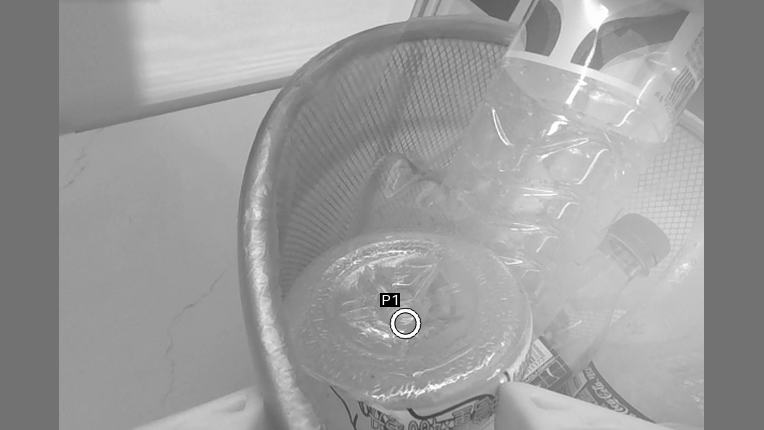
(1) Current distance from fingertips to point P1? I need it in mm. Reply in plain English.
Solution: My estimate: 19 mm.
